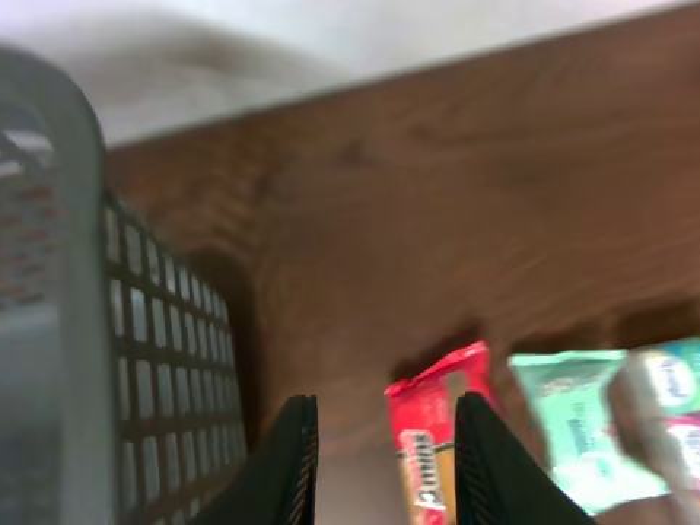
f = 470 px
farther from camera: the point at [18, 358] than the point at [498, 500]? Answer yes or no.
yes
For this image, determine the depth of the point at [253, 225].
47.9 centimeters
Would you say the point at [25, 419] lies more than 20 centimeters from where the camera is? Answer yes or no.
yes
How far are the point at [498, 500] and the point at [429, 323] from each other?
36.6 centimeters
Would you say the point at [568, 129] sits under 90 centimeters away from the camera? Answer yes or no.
yes
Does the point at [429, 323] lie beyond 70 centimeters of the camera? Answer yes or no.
no
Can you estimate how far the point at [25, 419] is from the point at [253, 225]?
24.9 centimeters
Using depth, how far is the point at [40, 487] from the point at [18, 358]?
11.0 centimeters
